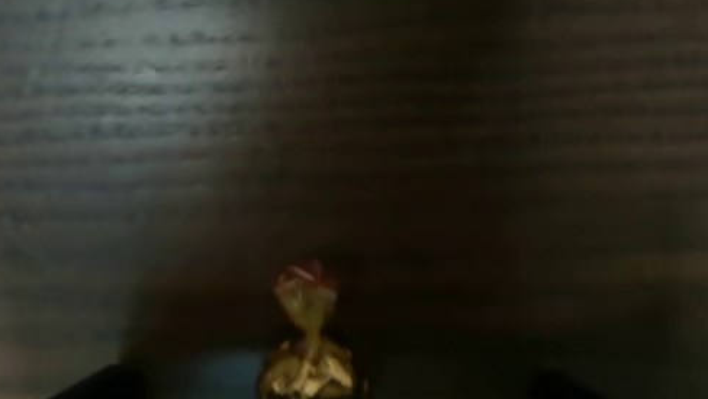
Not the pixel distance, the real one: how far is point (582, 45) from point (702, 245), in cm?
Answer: 4.5 cm
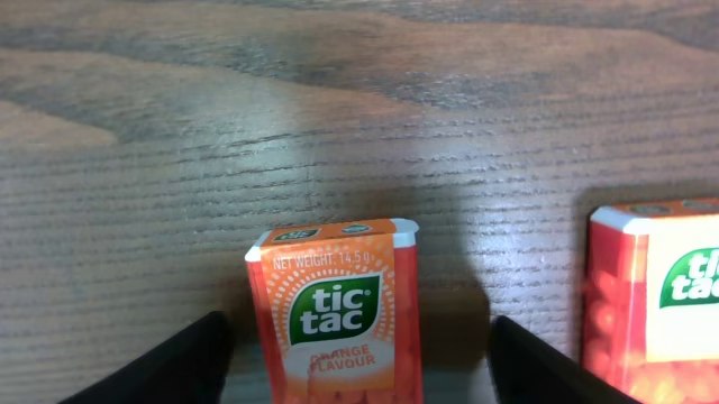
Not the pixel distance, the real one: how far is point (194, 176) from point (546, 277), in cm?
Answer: 9.5 cm
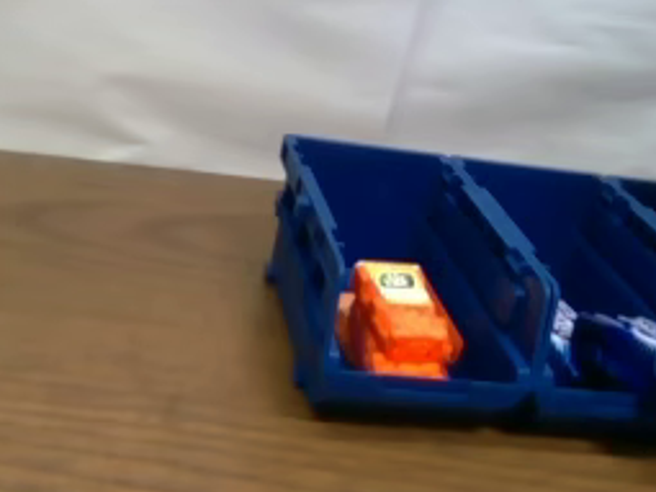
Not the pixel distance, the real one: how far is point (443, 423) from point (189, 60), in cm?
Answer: 29.3 cm
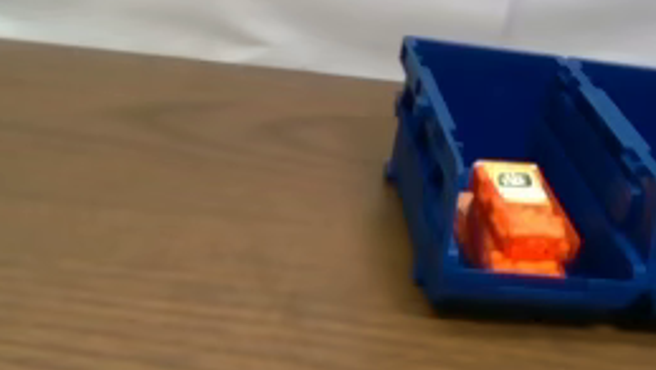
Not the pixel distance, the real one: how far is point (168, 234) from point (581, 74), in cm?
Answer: 23.8 cm
